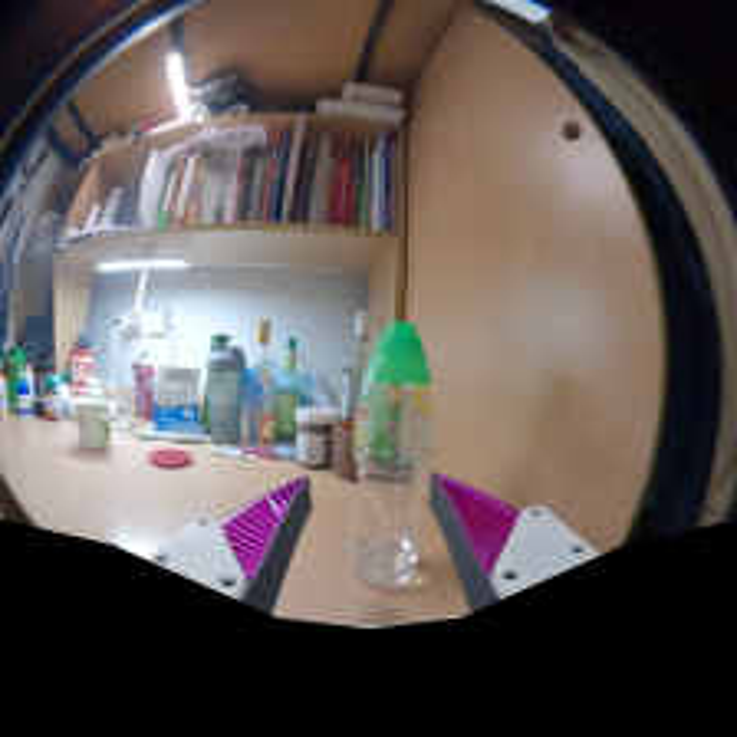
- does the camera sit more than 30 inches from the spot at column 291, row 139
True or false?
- False.
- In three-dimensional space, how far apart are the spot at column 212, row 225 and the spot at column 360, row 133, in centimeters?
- Approximately 45.0 centimeters.
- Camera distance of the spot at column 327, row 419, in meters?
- Approximately 0.516 meters.
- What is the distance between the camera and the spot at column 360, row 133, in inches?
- Approximately 22.2 inches.
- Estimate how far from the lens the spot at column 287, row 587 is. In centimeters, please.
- Approximately 18.3 centimeters.
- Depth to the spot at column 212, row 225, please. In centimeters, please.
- Approximately 46.1 centimeters.
